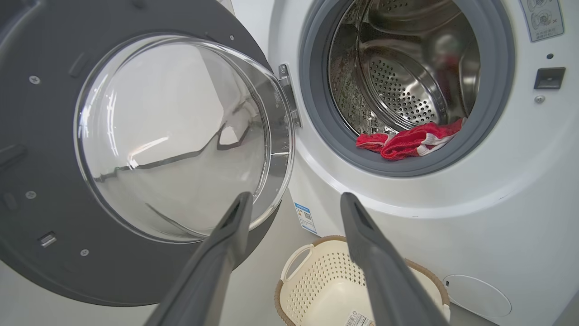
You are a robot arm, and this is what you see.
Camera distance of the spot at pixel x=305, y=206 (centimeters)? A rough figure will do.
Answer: 65cm
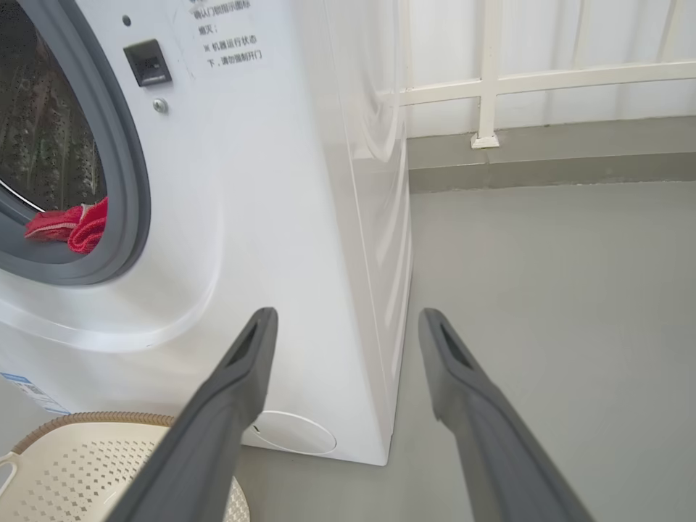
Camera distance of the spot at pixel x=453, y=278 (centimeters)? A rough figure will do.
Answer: 67cm
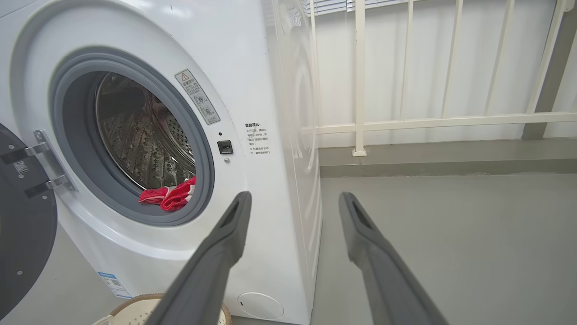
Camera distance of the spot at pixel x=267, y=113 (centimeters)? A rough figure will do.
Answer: 29cm
